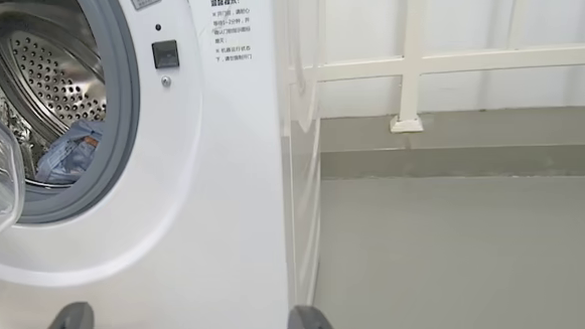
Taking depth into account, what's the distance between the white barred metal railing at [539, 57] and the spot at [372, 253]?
0.527 metres
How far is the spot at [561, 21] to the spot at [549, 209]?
0.361 metres
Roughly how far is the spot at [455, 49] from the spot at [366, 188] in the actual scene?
0.322 metres
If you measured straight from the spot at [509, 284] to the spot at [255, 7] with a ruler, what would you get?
0.619 metres
